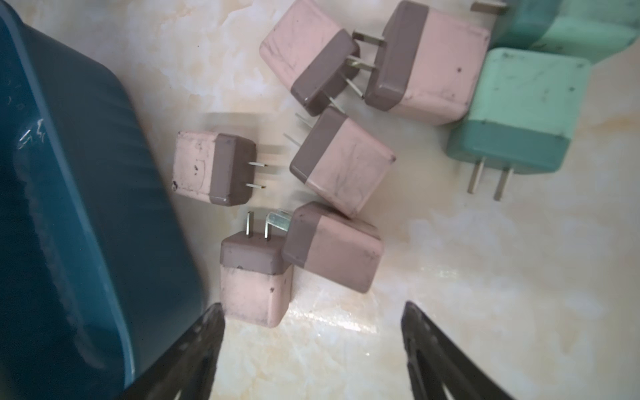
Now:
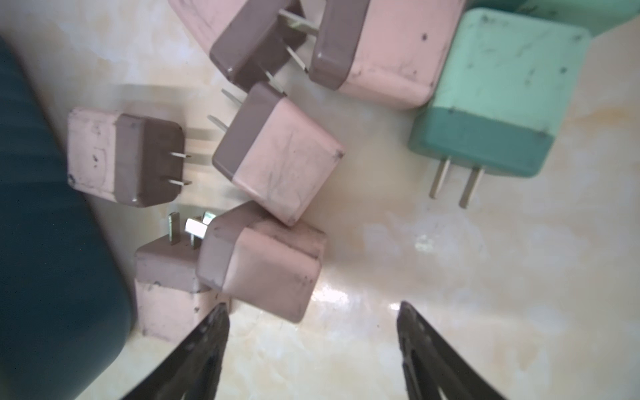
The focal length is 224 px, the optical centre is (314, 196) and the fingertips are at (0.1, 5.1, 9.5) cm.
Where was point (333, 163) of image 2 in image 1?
[388, 166]
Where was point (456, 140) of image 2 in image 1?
[489, 144]
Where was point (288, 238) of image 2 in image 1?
[354, 225]
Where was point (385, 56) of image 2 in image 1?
[430, 84]
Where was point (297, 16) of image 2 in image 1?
[357, 58]
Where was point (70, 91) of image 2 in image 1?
[165, 119]
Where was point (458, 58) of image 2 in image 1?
[486, 83]
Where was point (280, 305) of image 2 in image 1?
[351, 277]
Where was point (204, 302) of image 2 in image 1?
[278, 283]
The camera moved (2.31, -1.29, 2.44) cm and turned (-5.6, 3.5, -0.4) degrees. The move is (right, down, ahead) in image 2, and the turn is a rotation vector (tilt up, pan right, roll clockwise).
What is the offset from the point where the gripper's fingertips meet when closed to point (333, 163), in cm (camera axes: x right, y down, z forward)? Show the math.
Same point in image 1: (388, 166)
Lens distortion: small
Without the rotation = (388, 166) rotated by (5.6, -3.5, 0.4) degrees = (375, 145)
Shift in x = 375 − 333 = 42 px
Pixels from centre = 375 − 314 = 61 px
Depth = (focal length × move right − pixels from centre × move ahead) ÷ shift = (224 × 2.31 − 61 × 2.44) ÷ 42 = (517.44 − 148.84) ÷ 42 = 368.6 ÷ 42 = 8.8 cm
Right of the camera = (x − centre x) × depth ÷ focal length = (333 − 314) × 8.8 ÷ 224 = 0.7 cm
Down from the camera = (y − centre y) × depth ÷ focal length = (163 − 196) × 8.8 ÷ 224 = -1.3 cm
From the fingertips = (right, down, depth) − fingertips = (0.7, -1.3, 8.8) − (0.1, 5.1, 9.5) = (0.6, -6.4, -0.7) cm
Would the fingertips close on that exact spot? no
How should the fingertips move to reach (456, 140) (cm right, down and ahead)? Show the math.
Same point in image 1: (489, 144)
Lens distortion: small
Without the rotation = (489, 144) rotated by (5.6, -3.5, 0.4) degrees = (473, 124)
Shift in x = 473 − 456 = 17 px
Pixels from centre = 473 − 314 = 159 px
Depth = (focal length × move right − pixels from centre × move ahead) ÷ shift = (224 × 2.31 − 159 × 2.44) ÷ 17 = (517.44 − 387.96) ÷ 17 = 129.48 ÷ 17 = 7.6 cm
Right of the camera = (x − centre x) × depth ÷ focal length = (456 − 314) × 7.6 ÷ 224 = 4.8 cm
Down from the camera = (y − centre y) × depth ÷ focal length = (140 − 196) × 7.6 ÷ 224 = -1.9 cm
From the fingertips = (right, down, depth) − fingertips = (4.8, -1.9, 7.6) − (0.1, 5.1, 9.5) = (4.7, -7.0, -1.9) cm
Would the fingertips close on that exact spot? no
